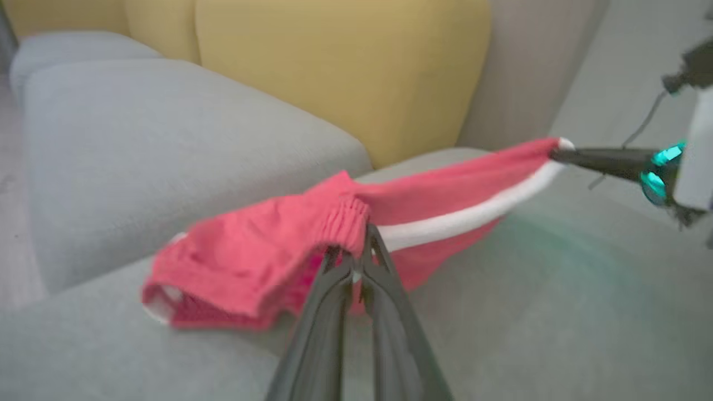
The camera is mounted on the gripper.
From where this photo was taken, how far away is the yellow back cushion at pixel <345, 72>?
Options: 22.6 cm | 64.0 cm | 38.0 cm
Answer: 64.0 cm
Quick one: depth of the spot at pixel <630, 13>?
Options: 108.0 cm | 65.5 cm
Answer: 65.5 cm
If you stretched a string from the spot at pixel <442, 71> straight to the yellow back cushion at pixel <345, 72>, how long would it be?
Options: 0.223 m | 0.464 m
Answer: 0.223 m
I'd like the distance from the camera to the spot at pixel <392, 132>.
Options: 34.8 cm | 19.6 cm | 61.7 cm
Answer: 61.7 cm
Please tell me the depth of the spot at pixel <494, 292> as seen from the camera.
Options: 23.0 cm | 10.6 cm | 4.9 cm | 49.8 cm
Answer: 23.0 cm
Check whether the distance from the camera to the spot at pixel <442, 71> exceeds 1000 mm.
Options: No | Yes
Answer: No
